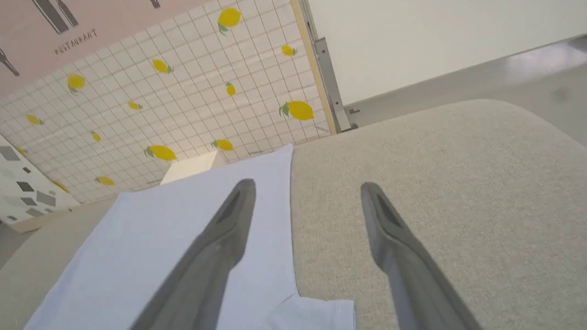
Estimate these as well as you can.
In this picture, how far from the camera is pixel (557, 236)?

25 centimetres

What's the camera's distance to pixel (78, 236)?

52 centimetres

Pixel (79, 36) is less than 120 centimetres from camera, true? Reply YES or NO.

YES

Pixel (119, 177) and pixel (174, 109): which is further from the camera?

Pixel (119, 177)

